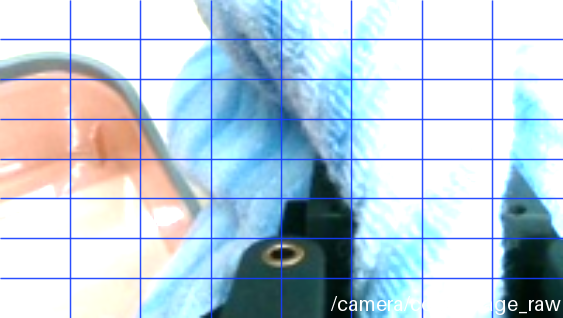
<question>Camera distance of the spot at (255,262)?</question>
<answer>Around 0.074 metres.</answer>
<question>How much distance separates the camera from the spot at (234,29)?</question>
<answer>Around 0.111 metres.</answer>
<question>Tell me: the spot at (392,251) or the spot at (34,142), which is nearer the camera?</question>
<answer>The spot at (392,251).</answer>
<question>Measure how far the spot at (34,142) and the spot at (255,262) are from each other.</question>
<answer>Around 0.245 metres.</answer>
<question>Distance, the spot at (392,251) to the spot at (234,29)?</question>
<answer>Around 0.061 metres.</answer>
